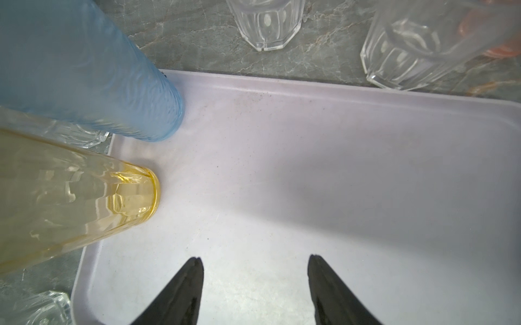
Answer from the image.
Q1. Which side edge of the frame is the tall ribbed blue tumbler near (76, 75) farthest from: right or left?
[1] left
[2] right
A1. [2] right

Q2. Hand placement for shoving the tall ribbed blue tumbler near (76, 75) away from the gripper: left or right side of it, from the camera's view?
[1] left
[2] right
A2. [2] right

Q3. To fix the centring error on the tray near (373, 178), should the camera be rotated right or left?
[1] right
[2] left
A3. [1] right

